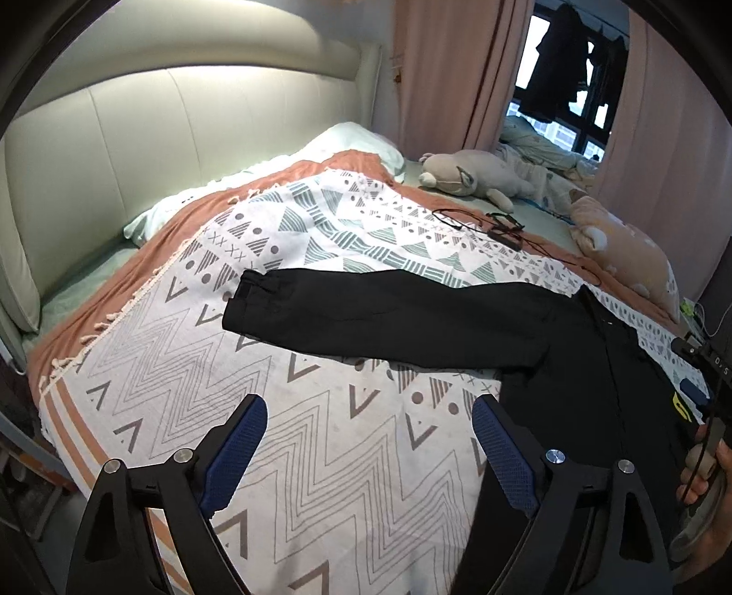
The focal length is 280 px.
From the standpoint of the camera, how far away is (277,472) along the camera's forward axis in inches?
8.41

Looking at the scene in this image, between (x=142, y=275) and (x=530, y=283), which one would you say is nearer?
(x=142, y=275)

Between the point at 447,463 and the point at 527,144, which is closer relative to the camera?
the point at 447,463

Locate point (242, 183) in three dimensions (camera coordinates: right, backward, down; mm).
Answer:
(-307, -623, -291)

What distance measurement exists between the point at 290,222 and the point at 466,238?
42.0 centimetres

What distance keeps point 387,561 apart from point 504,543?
4.45 inches

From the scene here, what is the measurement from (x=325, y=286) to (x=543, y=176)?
1.52m

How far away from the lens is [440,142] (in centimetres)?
136.3

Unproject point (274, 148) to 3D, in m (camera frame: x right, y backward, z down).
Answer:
(-0.299, -0.814, -0.499)

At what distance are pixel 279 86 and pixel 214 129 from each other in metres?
0.34

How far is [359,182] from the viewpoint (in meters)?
0.72

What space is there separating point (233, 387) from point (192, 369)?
0.207ft

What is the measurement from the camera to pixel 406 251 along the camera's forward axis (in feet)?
1.96

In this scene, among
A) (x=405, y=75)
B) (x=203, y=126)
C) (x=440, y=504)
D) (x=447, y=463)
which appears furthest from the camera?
(x=405, y=75)

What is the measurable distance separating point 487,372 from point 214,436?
14.64 inches

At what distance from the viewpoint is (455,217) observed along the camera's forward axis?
80.9cm

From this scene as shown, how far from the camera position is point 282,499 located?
193 mm

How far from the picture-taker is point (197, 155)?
1.808ft

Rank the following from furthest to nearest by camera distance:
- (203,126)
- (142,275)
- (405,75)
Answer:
(405,75)
(203,126)
(142,275)

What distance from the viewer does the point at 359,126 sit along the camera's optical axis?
1167mm

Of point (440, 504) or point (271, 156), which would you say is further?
point (271, 156)

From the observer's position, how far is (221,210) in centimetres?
44.6

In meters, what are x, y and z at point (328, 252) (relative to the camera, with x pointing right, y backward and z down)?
(-0.073, -0.543, -0.087)
